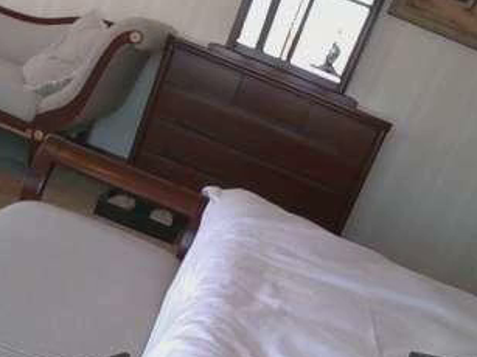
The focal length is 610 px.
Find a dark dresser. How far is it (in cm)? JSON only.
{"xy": [226, 123], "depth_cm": 304.2}
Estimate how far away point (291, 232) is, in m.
1.446
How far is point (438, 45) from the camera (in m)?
3.312
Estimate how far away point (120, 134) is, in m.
3.517
